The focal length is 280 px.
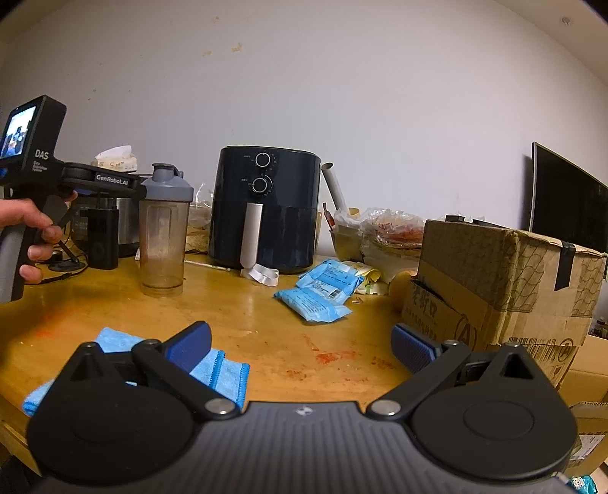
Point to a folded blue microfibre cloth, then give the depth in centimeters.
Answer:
[224,374], 22.9 centimeters

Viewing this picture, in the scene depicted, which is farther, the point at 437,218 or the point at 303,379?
the point at 437,218

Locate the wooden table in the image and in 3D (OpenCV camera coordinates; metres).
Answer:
(266,315), at (-0.053, 0.089, 0.412)

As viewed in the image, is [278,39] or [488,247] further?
[278,39]

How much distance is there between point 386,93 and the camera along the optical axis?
989 millimetres

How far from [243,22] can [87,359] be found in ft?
4.594

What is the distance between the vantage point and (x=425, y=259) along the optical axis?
1.219ft

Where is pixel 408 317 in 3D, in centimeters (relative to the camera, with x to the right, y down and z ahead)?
(15.1, 8.8, 37.6)

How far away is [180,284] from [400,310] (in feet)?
1.258

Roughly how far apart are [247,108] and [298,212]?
25.42 inches

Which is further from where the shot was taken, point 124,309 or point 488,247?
point 124,309

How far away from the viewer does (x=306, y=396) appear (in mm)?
234

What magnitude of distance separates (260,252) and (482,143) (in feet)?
3.627

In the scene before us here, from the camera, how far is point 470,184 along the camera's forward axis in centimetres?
104.9

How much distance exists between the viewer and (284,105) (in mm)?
1006

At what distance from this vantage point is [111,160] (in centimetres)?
58.2

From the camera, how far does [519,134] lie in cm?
99.3

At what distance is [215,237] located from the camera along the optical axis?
2.167 ft

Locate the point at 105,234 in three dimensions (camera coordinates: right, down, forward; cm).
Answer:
(-41.2, -4.6, 48.7)

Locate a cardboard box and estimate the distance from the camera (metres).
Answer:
(502,281), 0.171 metres
